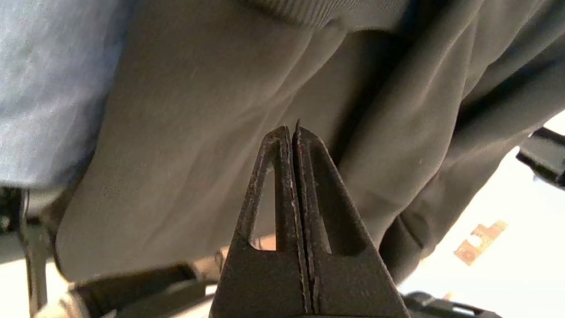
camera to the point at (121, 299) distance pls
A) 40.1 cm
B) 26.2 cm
A
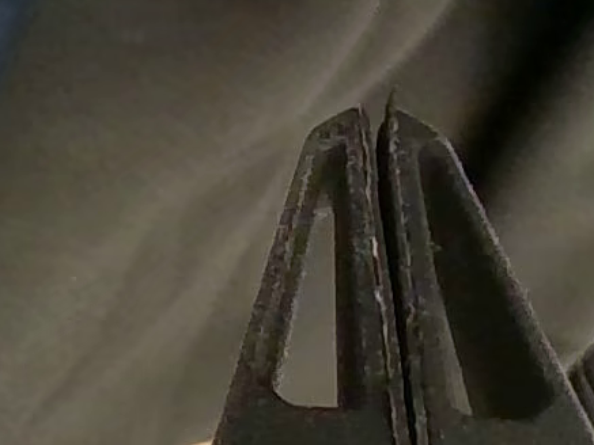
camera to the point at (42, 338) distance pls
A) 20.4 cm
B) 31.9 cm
A
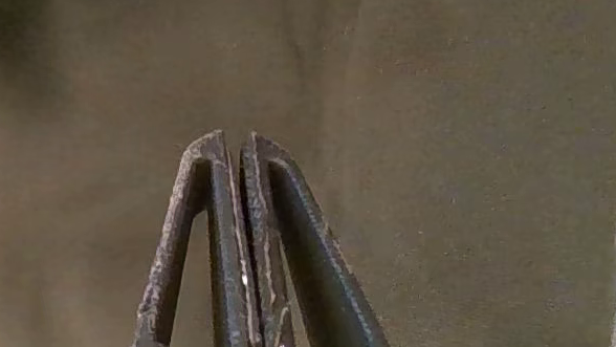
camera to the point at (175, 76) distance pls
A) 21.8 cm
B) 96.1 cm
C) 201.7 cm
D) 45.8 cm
A
